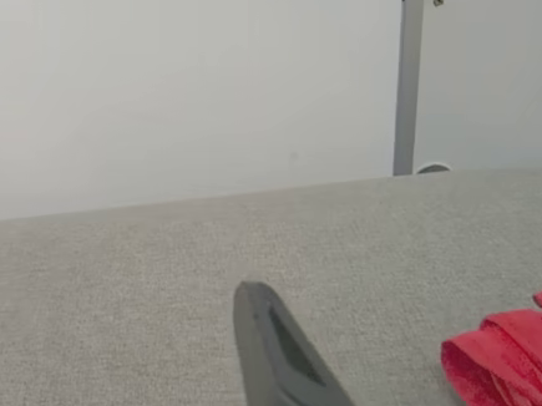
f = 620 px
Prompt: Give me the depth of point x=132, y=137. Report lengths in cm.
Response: 63.7 cm.

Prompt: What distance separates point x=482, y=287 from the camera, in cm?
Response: 36.1 cm.

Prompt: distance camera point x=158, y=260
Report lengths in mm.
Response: 381 mm.

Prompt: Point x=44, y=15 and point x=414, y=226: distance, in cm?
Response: 39.1 cm.

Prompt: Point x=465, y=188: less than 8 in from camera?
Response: Nope.

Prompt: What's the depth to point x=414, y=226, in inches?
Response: 16.5 in.

